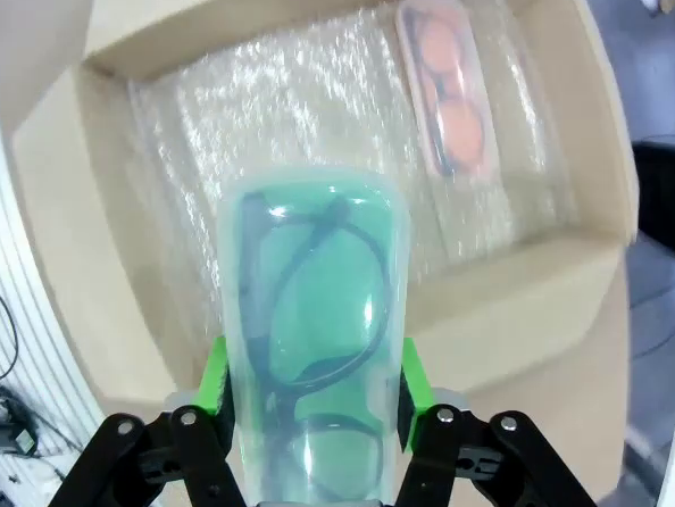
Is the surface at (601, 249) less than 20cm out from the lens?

no

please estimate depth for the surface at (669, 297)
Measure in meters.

about 1.395m

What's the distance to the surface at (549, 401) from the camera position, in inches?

about 16.1in

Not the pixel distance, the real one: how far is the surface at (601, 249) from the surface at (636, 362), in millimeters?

about 1691mm

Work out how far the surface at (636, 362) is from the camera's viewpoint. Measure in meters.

about 1.444m

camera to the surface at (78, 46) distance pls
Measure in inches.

about 12.1in

